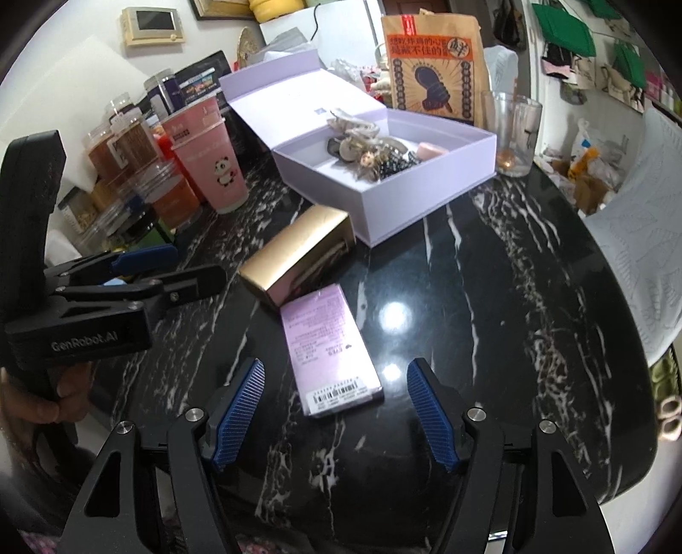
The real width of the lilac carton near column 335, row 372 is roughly 49 mm.
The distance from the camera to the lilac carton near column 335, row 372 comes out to 158 mm.
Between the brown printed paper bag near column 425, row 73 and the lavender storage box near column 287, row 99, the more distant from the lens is the lavender storage box.
